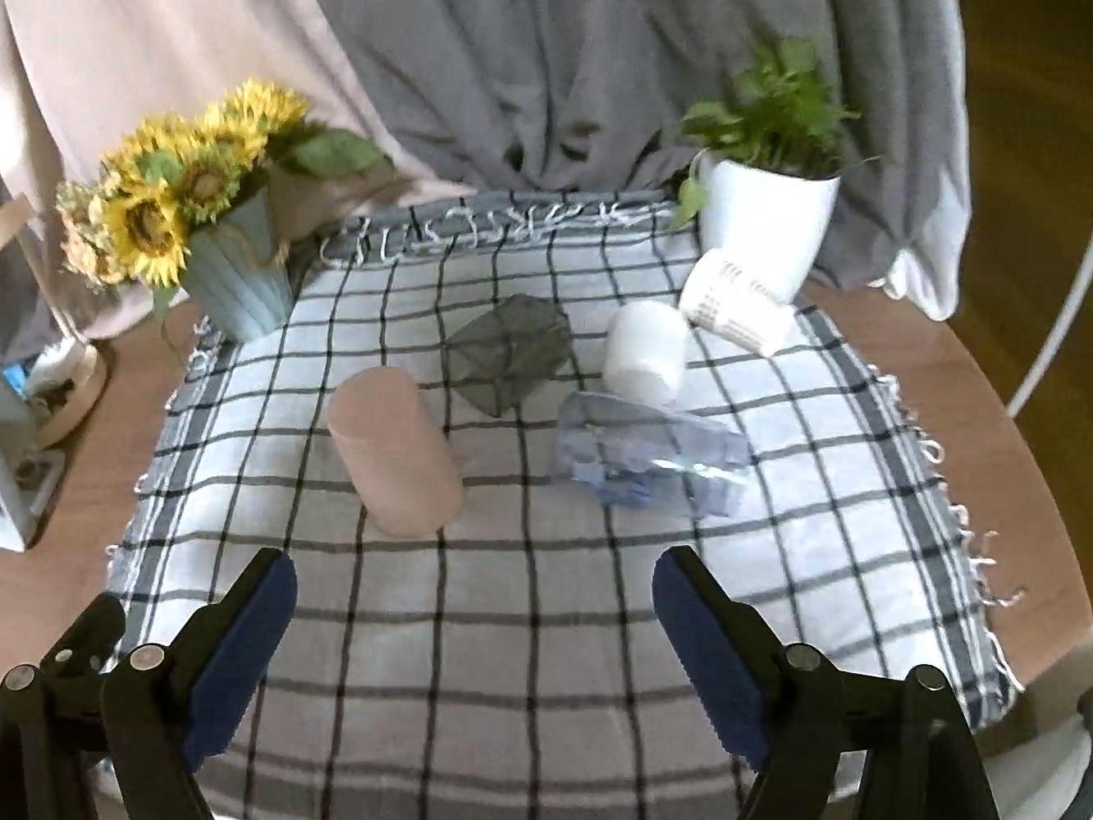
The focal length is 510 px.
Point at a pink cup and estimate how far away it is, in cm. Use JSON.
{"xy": [395, 451], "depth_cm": 28.4}
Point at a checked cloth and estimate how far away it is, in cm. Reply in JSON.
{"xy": [549, 672], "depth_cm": 26.9}
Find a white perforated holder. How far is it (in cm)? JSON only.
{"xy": [738, 303], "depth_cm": 38.3}
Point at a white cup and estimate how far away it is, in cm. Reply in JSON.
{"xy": [645, 352], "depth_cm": 35.2}
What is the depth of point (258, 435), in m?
0.434
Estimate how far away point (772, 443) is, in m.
0.343
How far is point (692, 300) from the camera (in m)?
0.407
